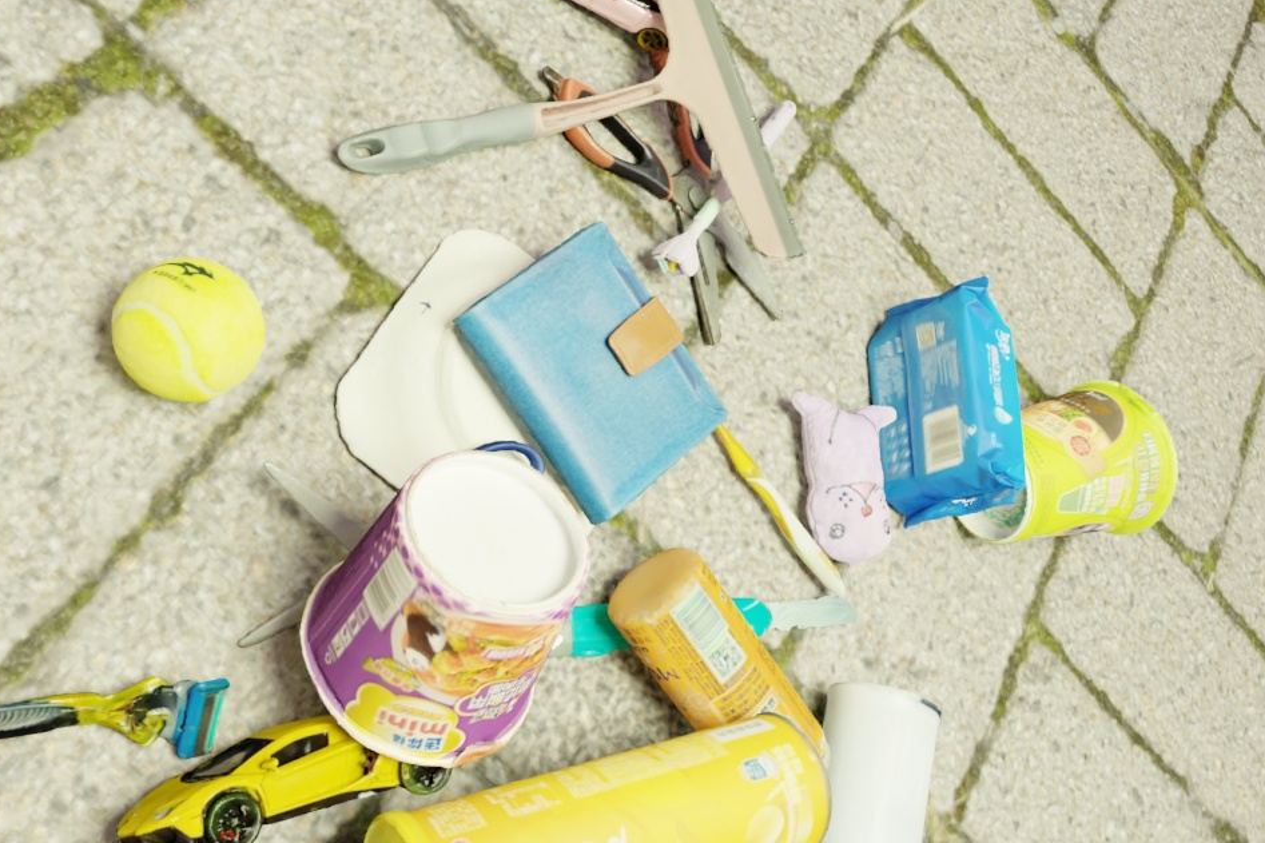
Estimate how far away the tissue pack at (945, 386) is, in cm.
80.5
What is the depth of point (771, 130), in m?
0.772
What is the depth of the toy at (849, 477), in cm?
77.5
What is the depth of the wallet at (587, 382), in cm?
64.9
